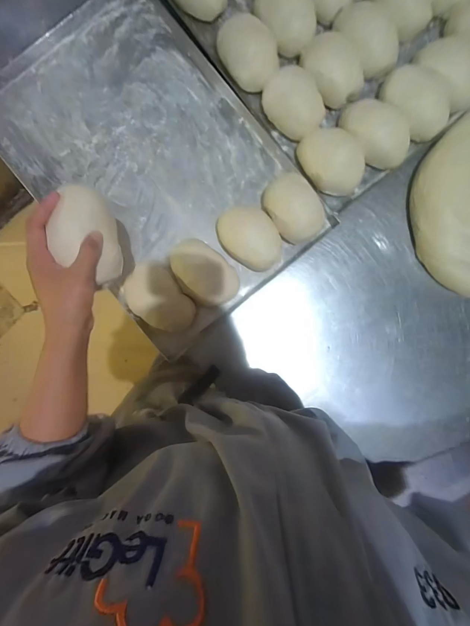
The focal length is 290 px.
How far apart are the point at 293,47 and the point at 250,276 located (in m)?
0.420

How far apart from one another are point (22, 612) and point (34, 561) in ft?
0.117

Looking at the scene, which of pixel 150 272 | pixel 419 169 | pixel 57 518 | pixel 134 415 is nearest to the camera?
pixel 57 518

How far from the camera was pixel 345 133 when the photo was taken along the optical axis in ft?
1.659

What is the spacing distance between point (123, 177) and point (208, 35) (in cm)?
31.8

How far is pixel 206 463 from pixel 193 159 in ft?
1.718

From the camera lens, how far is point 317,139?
0.514 metres

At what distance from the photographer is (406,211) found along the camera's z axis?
54.9 centimetres

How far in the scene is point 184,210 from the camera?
0.539m

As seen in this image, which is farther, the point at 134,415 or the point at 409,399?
the point at 409,399

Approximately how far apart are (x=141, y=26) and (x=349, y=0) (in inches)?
15.52

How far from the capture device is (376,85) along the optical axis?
1.857 feet

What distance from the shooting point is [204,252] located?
18.31 inches

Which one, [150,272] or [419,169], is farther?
[419,169]

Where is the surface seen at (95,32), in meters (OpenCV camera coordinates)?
(-0.264, -0.530, 0.548)

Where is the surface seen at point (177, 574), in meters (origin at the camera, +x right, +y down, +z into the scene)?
(-0.031, 0.140, 0.154)

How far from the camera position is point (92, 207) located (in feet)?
1.056

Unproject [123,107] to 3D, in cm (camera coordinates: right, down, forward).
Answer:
(-21.2, -39.1, 54.9)

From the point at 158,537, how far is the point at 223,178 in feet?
1.767

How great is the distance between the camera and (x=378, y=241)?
1.811 ft

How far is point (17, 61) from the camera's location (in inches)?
21.86

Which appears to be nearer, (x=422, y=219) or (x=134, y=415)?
(x=134, y=415)

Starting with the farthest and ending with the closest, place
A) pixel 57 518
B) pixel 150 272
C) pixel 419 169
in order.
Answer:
1. pixel 419 169
2. pixel 150 272
3. pixel 57 518
